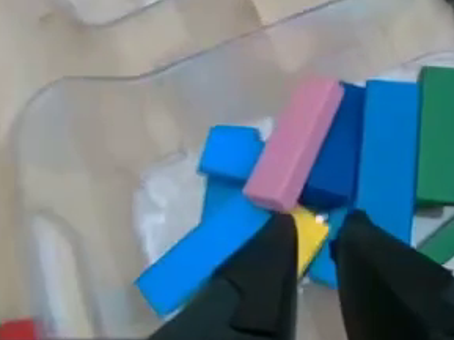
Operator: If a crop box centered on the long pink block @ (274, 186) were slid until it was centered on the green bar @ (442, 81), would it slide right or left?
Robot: right
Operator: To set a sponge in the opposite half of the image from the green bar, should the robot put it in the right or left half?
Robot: left
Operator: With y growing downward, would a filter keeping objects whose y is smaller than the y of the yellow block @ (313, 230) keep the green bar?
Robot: yes
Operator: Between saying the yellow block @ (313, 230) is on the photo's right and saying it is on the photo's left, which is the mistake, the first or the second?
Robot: the second
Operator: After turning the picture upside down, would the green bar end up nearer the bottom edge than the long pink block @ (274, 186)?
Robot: yes
